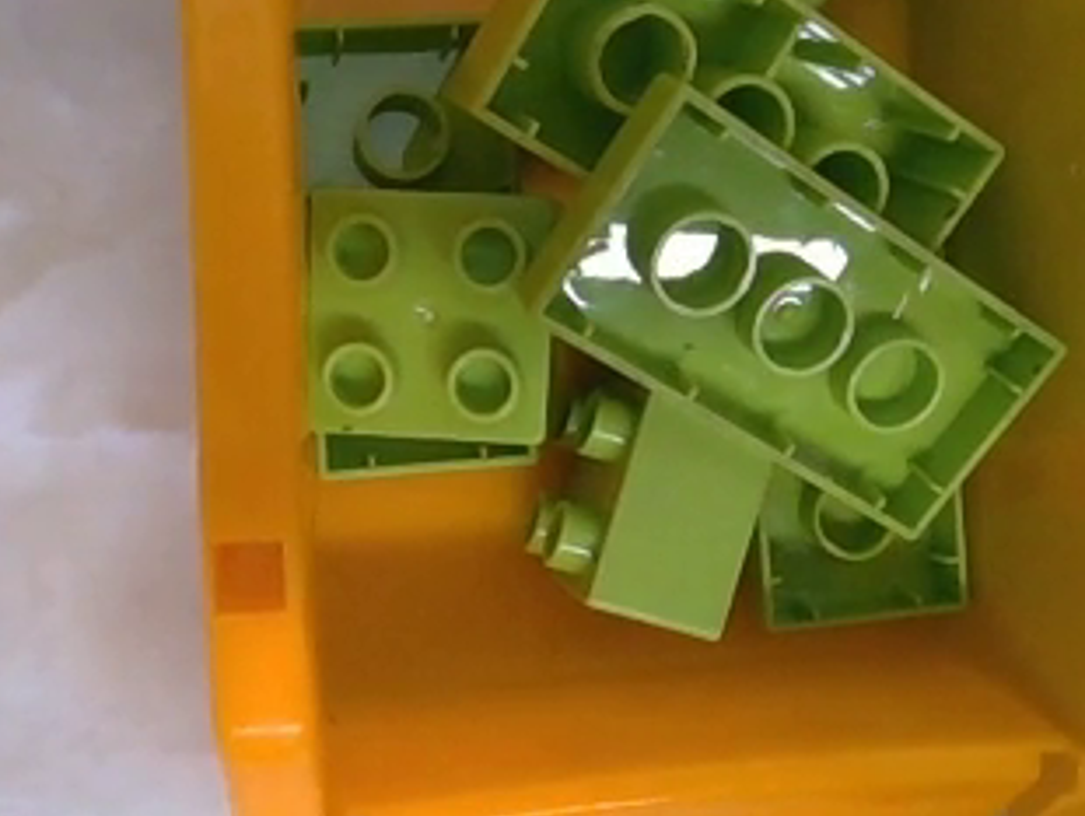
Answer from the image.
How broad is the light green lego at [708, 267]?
Approx. 3.0 cm.

